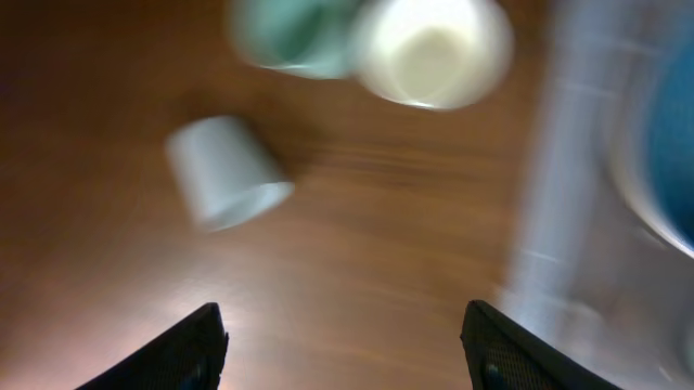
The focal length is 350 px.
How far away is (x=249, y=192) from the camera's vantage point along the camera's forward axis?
30.3cm

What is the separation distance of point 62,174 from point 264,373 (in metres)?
0.326

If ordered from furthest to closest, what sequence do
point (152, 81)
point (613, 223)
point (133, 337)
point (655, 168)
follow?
point (133, 337)
point (152, 81)
point (613, 223)
point (655, 168)

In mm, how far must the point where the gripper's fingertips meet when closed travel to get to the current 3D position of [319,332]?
274

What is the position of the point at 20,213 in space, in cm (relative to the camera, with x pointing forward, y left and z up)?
(42.8, 40.4, -2.2)

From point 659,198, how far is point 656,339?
0.117 metres

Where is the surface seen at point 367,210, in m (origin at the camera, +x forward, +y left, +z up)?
(0.325, -0.017, -0.014)

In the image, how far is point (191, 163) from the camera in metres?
0.316

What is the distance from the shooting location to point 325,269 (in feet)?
1.116

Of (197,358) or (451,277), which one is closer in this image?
(197,358)

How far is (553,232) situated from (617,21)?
0.168 metres

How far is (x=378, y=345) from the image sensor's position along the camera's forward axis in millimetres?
334

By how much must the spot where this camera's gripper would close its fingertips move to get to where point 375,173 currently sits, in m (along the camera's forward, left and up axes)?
(0.224, -0.026, 0.054)

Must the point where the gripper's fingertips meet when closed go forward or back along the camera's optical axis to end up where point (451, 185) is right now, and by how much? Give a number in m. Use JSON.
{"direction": "forward", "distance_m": 0.209}

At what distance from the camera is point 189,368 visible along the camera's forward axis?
75mm

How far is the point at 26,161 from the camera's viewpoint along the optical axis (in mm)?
418

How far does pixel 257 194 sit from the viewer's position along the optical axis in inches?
12.57

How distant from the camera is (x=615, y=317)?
28.3 centimetres

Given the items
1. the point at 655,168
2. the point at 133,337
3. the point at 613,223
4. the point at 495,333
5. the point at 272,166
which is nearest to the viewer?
the point at 495,333

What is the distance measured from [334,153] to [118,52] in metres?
0.264

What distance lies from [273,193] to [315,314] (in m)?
0.126

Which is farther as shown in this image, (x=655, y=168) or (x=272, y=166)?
(x=272, y=166)

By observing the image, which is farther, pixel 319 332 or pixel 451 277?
pixel 319 332

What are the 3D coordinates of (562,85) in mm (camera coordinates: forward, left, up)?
(276, -169, 88)

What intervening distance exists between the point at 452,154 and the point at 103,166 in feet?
1.232

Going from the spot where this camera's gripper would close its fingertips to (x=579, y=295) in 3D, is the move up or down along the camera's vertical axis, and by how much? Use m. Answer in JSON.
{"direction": "down", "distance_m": 0.048}

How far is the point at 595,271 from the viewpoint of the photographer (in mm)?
283
